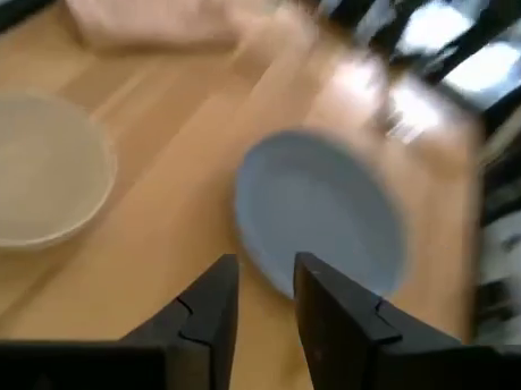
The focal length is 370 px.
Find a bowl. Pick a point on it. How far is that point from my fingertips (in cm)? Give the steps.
Where the fingertips would meet: pixel (263, 272), depth ≈ 11.0 cm
Bowl: pixel (11, 168), depth ≈ 37.2 cm
Forward = object depth - fingertip depth = 37.2 - 11.0 = 26.2 cm
Right of the fingertips ≈ -23.2 cm
Down from the fingertips ≈ -6.0 cm
Straight-line distance = √(forward² + right² + down²) = √(26.2² + (-23.2)² + (-6.0)²) = 35.5 cm
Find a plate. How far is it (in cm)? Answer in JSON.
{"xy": [324, 221], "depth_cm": 49.6}
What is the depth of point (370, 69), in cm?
72.0
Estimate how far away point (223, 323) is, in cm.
7.0
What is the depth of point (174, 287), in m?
0.380
